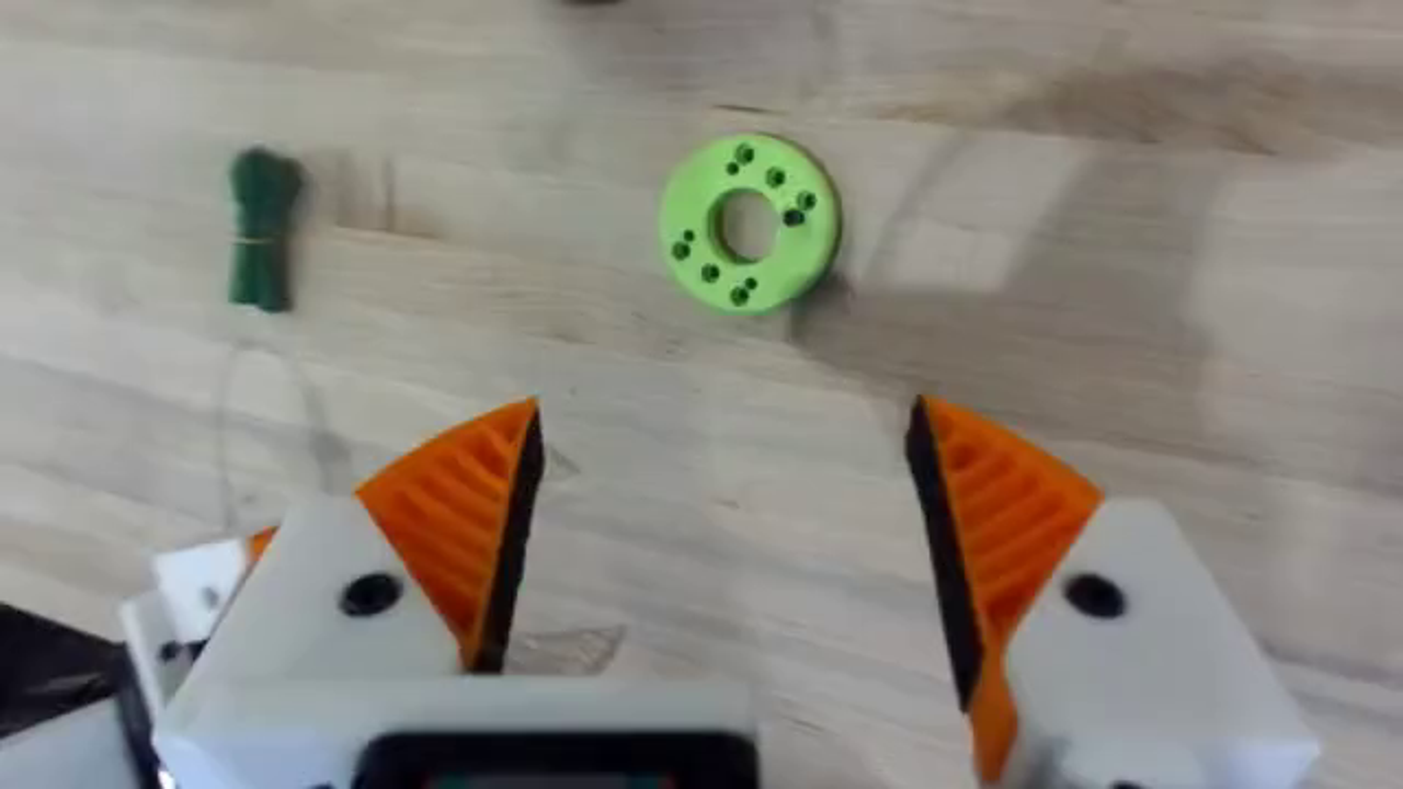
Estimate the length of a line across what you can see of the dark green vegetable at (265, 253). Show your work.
Actual size: about 9.8 cm
Edge pixels: (265, 310), (267, 150)
Apparent size = sqrt((267 - 265)^2 + (310 - 150)^2) = 160 px
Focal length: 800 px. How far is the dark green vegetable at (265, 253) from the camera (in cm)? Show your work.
Distance from the camera = focal length * actual size / apparent size = 800 * 9.8 / 160 = 49.0 cm
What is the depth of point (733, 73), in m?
0.41
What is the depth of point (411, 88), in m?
0.46
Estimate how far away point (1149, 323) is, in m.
0.37
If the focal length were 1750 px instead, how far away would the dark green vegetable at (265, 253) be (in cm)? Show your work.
Distance from the camera = focal length * actual size / apparent size = 1750 * 9.8 / 160 = 107.2 cm
